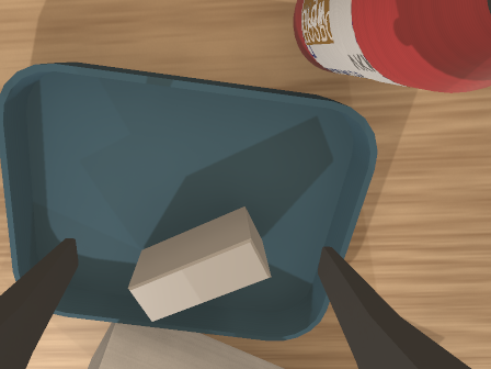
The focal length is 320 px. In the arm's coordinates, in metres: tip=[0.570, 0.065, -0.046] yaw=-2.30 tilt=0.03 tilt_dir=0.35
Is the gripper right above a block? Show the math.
Block: pixel (200, 265)
Going straight down, the gripper lands at: (203, 199)
Offset right in the picture ~ 0.001 m
Offset up in the picture ~ -0.018 m
Picture right, in the arm's axes = (cos(yaw), sin(yaw)) = (cos(-2.30), sin(-2.30)) = (-0.666, -0.746)
Picture up, in the arm's axes = (-sin(yaw), cos(yaw)) = (0.746, -0.666)
Move = offset right * picture right + offset up * picture up = 0.001 * (-0.666, -0.746) + (-0.018) * (0.746, -0.666) = (-0.014, 0.011) m
Goal = tip + move = (0.570, 0.065) + (-0.014, 0.011) = (0.556, 0.076) m
Distance to move = sqrt((-0.014)**2 + 0.011**2) = 0.018 m
Lined up (within 0.02 m)? 0.018 < 0.02, so yes
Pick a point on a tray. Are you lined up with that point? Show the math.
Tray: pixel (178, 181)
Going straight down, the gripper lands at: (203, 199)
Offset right in the picture ~ -0.014 m
Offset up in the picture ~ 0.010 m
Picture right, in the arm's axes = (cos(yaw), sin(yaw)) = (cos(-2.30), sin(-2.30)) = (-0.666, -0.746)
Picture up, in the arm's axes = (-sin(yaw), cos(yaw)) = (0.746, -0.666)
Move = offset right * picture right + offset up * picture up = -0.014 * (-0.666, -0.746) + 0.010 * (0.746, -0.666) = (0.017, 0.004) m
Goal = tip + move = (0.570, 0.065) + (0.017, 0.004) = (0.587, 0.069) m
Distance to move = sqrt(0.017**2 + 0.004**2) = 0.017 m
Lined up (within 0.02 m)? 0.017 < 0.02, so yes
